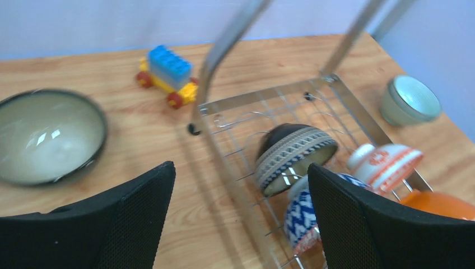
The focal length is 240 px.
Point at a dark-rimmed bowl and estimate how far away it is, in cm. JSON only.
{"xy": [47, 134], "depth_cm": 29.0}
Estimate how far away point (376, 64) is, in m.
0.665
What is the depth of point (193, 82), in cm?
41.4
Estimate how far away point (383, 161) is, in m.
0.297
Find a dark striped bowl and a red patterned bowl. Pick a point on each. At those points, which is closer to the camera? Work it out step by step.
Dark striped bowl: pixel (294, 154), depth: about 25.7 cm
Red patterned bowl: pixel (386, 165), depth: about 29.3 cm
Compare the depths: 25.7 < 29.3
Closer to the camera: dark striped bowl
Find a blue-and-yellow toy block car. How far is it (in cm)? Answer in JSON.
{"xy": [167, 75], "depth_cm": 37.7}
